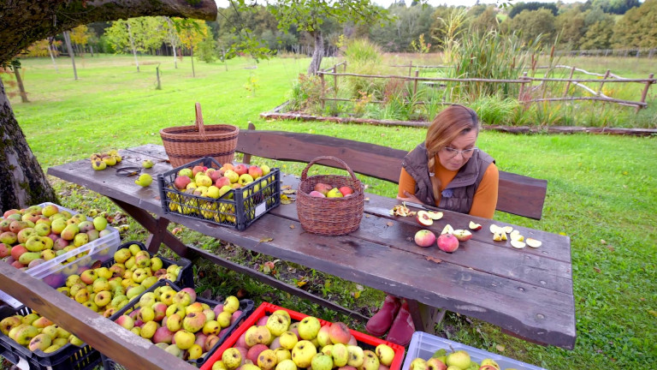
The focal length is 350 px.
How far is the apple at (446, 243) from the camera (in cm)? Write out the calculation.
Endpoints: (436, 243), (459, 243)
Actual size ≈ 11.0 cm
Size in the image = 459 - 436 = 23 px
Distance from the camera = focal length * actual size / size in the image = 350 * 11.0 / 23 = 167.4 cm
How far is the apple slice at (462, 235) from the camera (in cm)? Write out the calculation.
Endpoints: (452, 233), (471, 233)
Actual size ≈ 10.2 cm
Size in the image = 471 - 452 = 19 px
Distance from the camera = focal length * actual size / size in the image = 350 * 10.2 / 19 = 187.9 cm
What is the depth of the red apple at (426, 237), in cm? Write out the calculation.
Endpoints: (413, 238), (436, 238)
Actual size ≈ 11.3 cm
Size in the image = 436 - 413 = 23 px
Distance from the camera = focal length * actual size / size in the image = 350 * 11.3 / 23 = 172.0 cm
